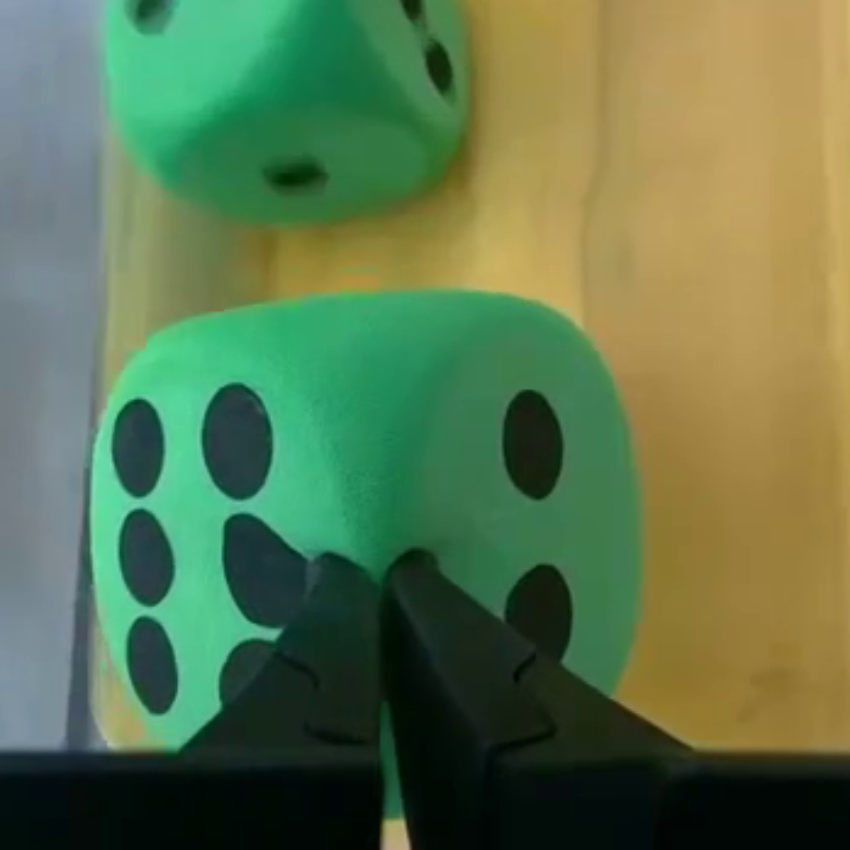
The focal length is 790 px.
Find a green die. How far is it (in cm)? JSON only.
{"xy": [361, 498], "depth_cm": 10.1}
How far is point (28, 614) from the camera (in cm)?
178.3
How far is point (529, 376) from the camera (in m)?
0.121
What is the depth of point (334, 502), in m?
0.102
